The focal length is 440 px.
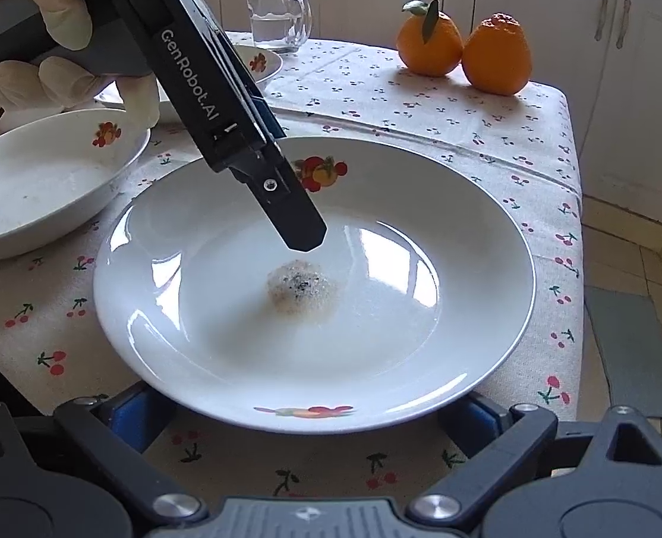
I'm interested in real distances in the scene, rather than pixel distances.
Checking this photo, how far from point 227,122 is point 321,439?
0.106 m

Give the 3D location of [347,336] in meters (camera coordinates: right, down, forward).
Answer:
(0.006, 0.024, 0.156)

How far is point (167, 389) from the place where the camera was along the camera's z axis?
0.104 m

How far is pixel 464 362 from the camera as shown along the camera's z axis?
129mm

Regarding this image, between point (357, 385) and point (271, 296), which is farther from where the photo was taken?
point (271, 296)

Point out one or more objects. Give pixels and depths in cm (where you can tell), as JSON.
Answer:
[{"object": "glass mug", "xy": [277, 16]}, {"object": "white plate", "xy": [382, 320], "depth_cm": 16.1}]

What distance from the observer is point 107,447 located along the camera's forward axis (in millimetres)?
67

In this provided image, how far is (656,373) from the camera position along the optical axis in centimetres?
78.4

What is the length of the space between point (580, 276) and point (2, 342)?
294 mm

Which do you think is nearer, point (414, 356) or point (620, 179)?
point (414, 356)

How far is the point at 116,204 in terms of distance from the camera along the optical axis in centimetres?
24.5

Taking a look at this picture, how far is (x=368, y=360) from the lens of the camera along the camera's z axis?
149 mm

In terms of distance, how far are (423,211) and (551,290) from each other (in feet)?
0.258

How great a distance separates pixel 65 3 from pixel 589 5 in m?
1.188

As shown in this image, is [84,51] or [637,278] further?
[637,278]

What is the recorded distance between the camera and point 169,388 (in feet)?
0.343

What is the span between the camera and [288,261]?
18.1 cm

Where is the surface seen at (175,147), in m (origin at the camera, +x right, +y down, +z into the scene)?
(-0.114, -0.091, 0.305)
